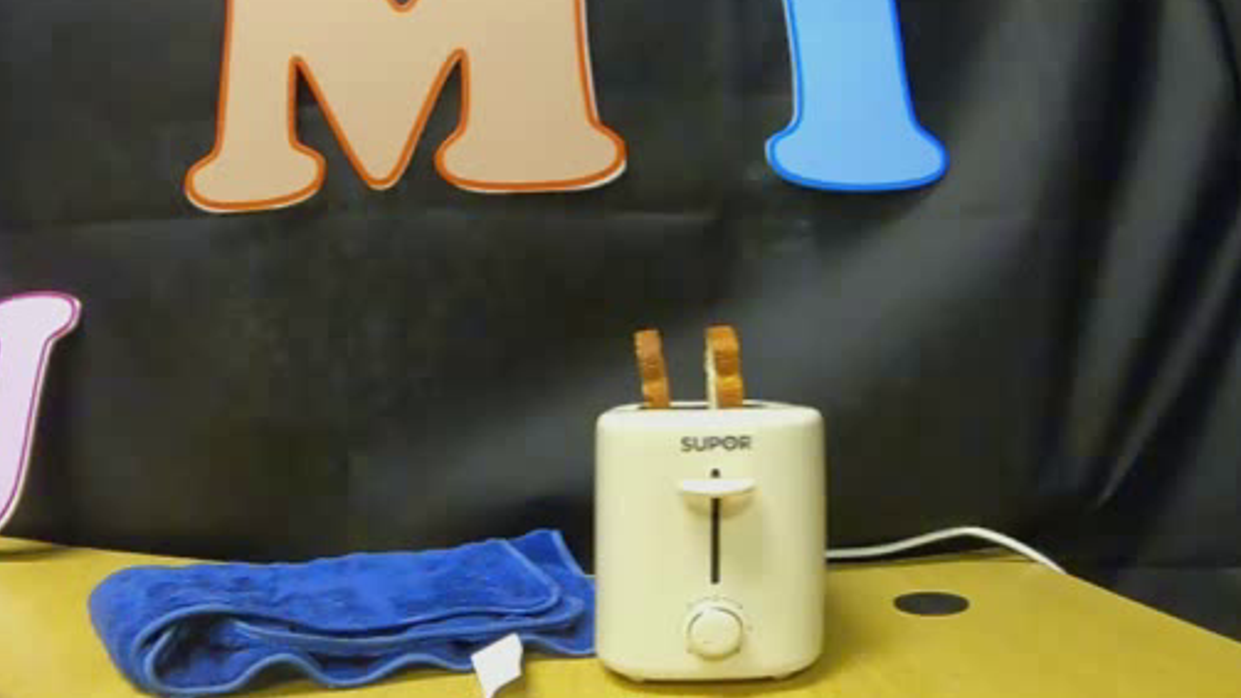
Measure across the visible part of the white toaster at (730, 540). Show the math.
Physical size: about 12.6 cm
Edge pixels: (595, 540), (822, 540)
Size in the image = 822 - 595 = 227 px
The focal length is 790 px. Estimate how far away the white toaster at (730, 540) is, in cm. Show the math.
Distance = focal length * physical size / size in the image = 790 * 12.6 / 227 = 43.9 cm
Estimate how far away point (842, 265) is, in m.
0.652
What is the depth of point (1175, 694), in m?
0.293
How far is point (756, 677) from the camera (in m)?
0.407
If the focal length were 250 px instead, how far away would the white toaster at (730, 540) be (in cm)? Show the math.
Distance = focal length * physical size / size in the image = 250 * 12.6 / 227 = 13.9 cm
